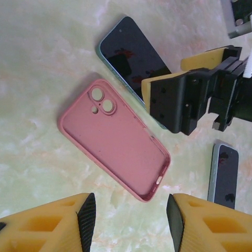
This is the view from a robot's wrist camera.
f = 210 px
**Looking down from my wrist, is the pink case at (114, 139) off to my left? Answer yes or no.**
Yes

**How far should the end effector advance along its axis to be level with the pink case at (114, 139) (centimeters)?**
13.2

